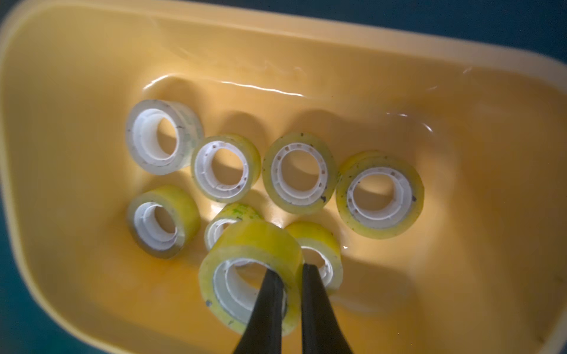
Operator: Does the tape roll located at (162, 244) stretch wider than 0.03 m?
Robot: yes
